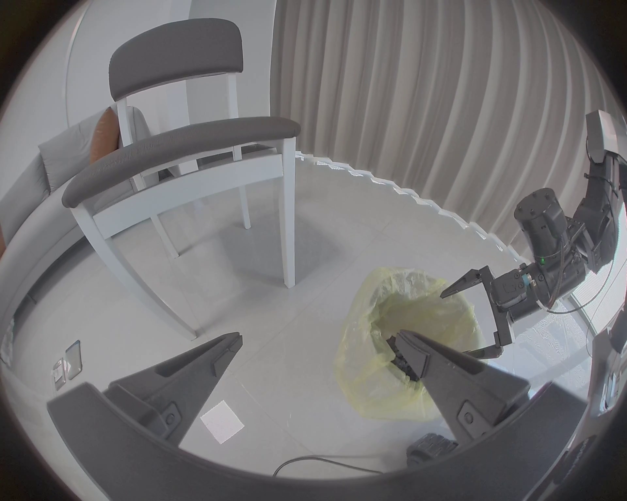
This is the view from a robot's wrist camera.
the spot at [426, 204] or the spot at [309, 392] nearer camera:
the spot at [309, 392]
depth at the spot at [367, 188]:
117.7 cm
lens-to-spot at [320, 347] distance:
40.9 cm
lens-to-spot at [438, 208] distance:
110.4 cm
